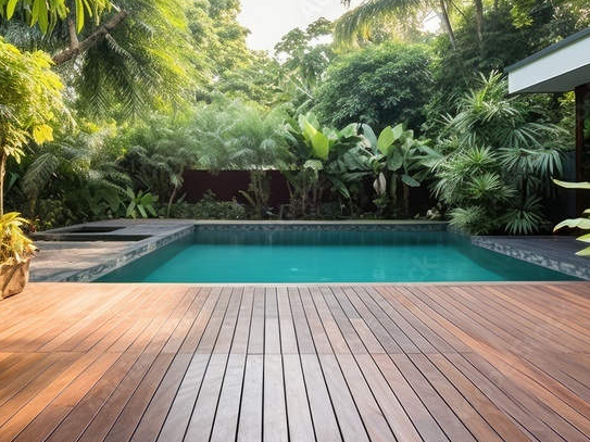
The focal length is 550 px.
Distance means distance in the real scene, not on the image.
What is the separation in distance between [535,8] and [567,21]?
97 centimetres

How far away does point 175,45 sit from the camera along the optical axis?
8.59 metres

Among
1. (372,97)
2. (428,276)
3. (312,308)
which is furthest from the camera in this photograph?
(372,97)

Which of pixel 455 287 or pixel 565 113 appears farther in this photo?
pixel 565 113

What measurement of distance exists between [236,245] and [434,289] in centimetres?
562

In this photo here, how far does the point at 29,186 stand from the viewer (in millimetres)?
9196

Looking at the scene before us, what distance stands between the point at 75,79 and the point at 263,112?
21.7 feet

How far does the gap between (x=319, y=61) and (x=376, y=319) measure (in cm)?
1928

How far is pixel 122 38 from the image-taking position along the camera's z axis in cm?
832

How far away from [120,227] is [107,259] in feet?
13.5

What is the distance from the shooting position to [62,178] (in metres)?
10.5

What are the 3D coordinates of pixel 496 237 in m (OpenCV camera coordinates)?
(2.78, 0.23, 7.89)

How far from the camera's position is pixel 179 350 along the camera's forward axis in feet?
7.56

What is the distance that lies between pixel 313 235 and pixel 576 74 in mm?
5053

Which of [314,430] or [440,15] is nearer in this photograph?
[314,430]

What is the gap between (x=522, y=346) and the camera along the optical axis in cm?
246

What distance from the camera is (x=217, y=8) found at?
69.7ft

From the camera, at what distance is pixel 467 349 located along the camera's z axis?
2.41 meters

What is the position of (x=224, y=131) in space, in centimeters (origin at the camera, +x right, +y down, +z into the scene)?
(-163, -202, 1236)

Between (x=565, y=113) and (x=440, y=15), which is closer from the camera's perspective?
(x=565, y=113)

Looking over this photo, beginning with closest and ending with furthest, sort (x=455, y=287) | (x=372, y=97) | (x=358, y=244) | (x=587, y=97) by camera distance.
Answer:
(x=455, y=287) → (x=587, y=97) → (x=358, y=244) → (x=372, y=97)

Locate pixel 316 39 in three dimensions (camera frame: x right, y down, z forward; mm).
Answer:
(779, -6903, 21022)

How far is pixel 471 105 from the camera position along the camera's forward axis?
9.25m
